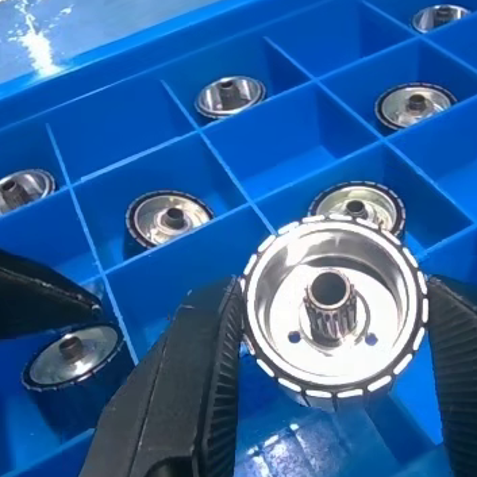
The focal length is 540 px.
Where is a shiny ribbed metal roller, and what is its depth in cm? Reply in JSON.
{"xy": [334, 288], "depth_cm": 10.0}
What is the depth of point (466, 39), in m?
0.251
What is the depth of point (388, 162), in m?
0.202
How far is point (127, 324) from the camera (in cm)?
17.0
